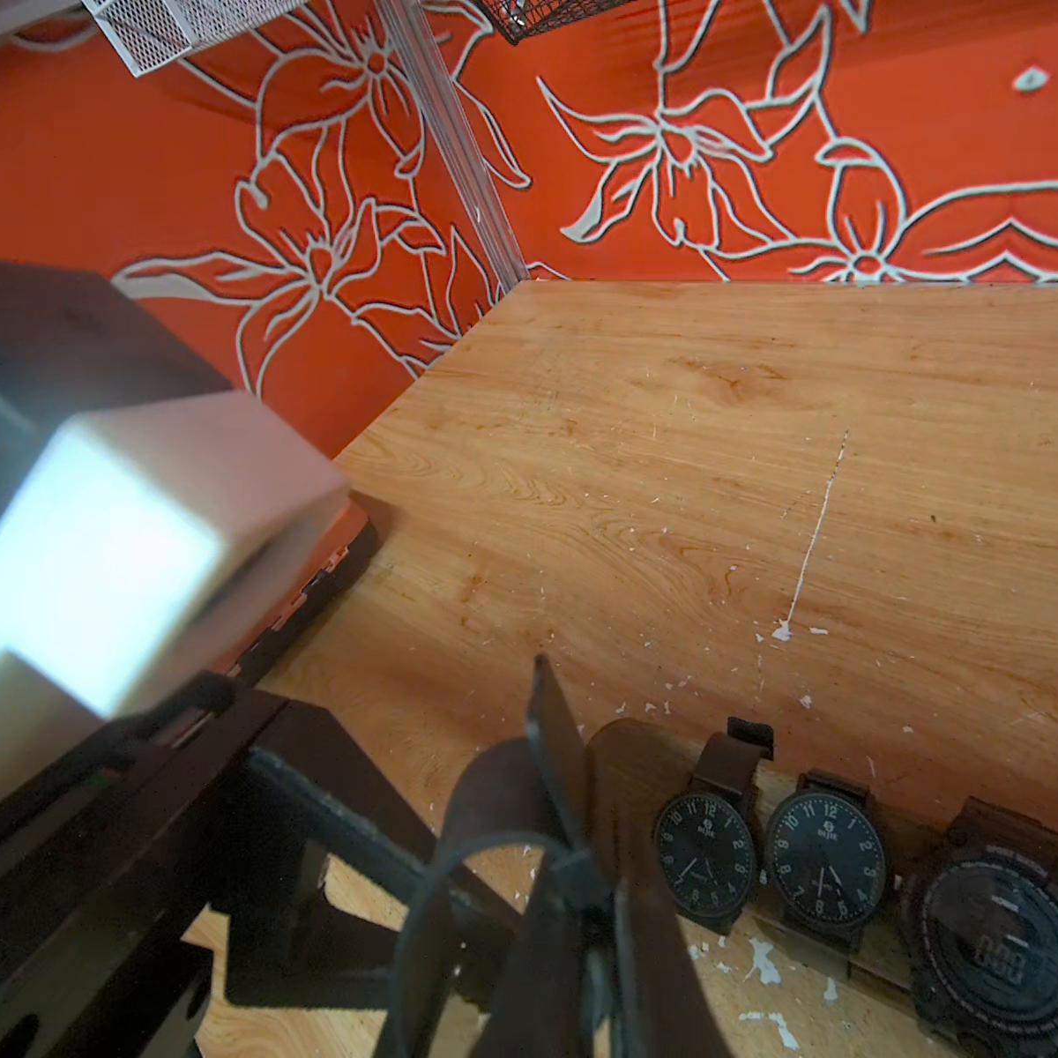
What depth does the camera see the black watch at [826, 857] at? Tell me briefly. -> Roughly 19.7 cm from the viewpoint.
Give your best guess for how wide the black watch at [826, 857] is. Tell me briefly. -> Around 3.7 cm across.
